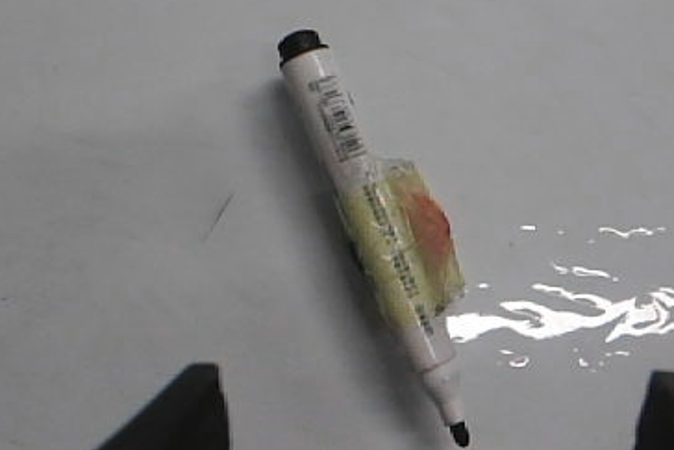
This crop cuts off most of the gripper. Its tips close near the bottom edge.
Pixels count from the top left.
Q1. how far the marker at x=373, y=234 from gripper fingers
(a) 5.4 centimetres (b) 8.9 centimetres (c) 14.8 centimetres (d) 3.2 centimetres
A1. (c) 14.8 centimetres

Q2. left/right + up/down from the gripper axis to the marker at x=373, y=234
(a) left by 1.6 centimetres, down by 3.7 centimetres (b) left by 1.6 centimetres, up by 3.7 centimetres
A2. (a) left by 1.6 centimetres, down by 3.7 centimetres

